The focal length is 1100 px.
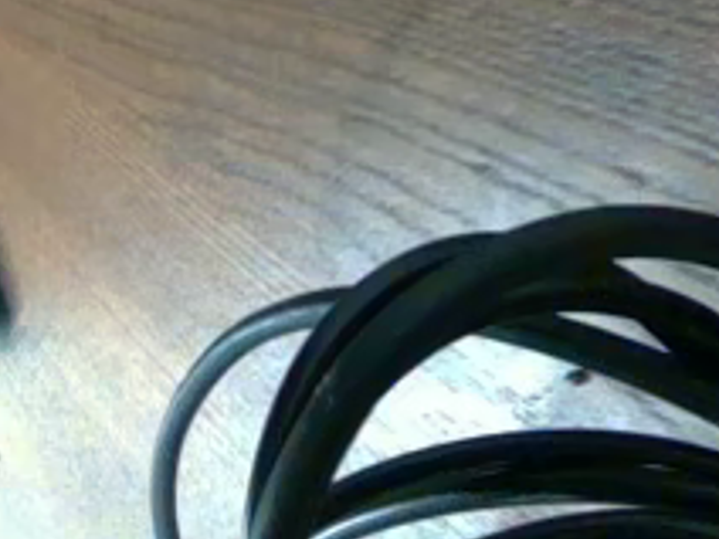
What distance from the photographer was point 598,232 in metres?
0.100

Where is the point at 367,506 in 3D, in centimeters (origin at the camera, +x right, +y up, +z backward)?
(0.1, -2.4, -11.3)

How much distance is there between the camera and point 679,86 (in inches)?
5.52

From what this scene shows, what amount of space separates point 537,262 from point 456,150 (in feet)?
0.264

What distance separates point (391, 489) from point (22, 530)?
34.0 cm

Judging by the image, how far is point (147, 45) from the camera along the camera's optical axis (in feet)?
0.870

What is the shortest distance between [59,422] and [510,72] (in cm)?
24.3

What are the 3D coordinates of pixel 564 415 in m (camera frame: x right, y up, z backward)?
(0.030, -0.021, -0.166)

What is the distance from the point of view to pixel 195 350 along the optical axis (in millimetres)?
267

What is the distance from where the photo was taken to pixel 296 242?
22.1 centimetres

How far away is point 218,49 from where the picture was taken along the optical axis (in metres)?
0.236

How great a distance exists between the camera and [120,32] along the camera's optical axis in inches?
10.94

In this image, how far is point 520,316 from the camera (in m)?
0.101

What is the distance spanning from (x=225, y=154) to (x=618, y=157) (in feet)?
0.364

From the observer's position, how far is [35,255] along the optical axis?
0.357 m

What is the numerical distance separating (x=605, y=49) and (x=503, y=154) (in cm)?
2.5

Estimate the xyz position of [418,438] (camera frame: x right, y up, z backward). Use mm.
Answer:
(10, -30, -196)
